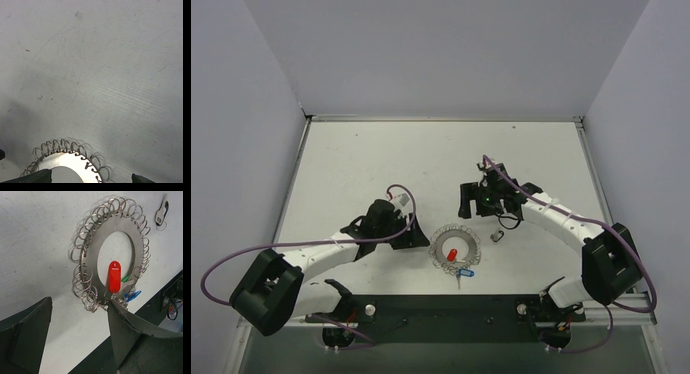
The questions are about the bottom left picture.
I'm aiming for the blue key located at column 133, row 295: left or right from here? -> right
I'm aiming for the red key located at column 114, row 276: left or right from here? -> right
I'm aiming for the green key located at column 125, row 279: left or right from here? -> right
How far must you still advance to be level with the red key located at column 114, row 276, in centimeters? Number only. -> 7.1
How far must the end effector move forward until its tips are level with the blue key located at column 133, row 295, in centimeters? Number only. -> 7.5
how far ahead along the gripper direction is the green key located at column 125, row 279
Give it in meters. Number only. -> 0.088
